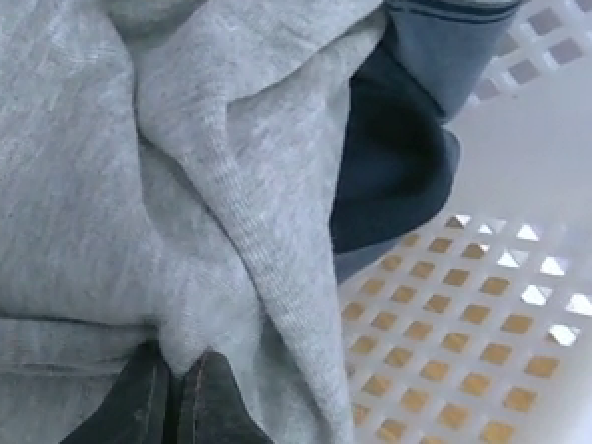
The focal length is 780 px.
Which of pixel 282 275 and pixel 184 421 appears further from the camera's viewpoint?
pixel 282 275

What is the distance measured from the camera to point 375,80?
21.0 centimetres

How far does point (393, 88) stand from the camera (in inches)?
8.30

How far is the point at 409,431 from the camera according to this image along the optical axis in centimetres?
19.8

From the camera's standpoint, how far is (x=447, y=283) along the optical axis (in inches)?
9.05

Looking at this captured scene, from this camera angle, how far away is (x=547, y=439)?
18.0 cm

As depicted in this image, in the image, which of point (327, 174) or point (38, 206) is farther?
point (327, 174)

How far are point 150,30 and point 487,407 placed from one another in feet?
0.389

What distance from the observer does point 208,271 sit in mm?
140

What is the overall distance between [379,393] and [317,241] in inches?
2.77

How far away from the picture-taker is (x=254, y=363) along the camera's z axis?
0.150 m

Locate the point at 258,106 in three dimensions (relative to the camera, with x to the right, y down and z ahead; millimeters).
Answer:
(-8, -23, 158)

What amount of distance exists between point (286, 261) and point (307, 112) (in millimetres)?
34

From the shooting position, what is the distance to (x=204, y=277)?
0.454 feet

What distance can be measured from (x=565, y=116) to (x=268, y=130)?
0.360ft

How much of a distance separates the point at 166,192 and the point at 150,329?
0.089 ft

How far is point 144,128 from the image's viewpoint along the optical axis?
0.150 meters

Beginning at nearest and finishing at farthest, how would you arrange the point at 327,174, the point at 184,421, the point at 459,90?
the point at 184,421, the point at 327,174, the point at 459,90

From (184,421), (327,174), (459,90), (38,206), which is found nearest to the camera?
(184,421)

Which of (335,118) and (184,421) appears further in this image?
(335,118)

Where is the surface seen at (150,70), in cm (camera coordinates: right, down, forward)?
(-2.9, -3.0, 15.4)

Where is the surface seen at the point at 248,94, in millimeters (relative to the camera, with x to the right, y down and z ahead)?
(-10, -25, 155)

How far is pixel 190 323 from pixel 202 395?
2.4 centimetres
